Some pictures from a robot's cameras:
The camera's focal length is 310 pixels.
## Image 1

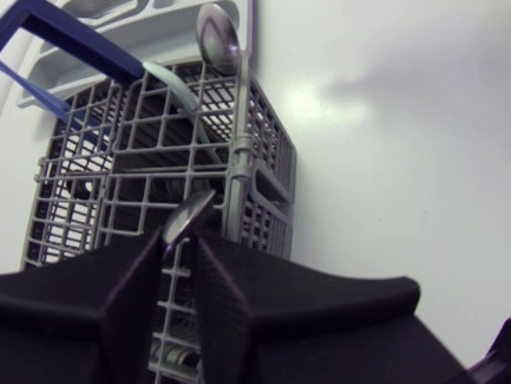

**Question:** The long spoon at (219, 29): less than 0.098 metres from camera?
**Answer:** no

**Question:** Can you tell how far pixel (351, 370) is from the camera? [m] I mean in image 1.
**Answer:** Depth: 0.044 metres.

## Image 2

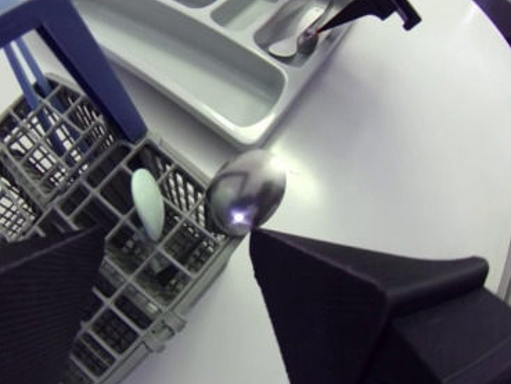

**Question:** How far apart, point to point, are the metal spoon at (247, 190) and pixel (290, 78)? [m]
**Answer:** About 0.189 metres apart.

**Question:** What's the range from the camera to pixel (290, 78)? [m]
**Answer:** 0.267 metres from the camera.

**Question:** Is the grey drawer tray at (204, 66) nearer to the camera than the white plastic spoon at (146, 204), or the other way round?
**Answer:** The white plastic spoon is closest.

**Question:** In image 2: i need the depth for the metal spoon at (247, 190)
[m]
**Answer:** That's 0.110 metres.

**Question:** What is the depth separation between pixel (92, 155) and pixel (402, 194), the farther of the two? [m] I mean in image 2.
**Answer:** I'd say 0.151 metres.

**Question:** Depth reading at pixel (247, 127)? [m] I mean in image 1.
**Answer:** About 0.136 metres.

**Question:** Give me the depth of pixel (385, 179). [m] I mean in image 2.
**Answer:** About 0.282 metres.

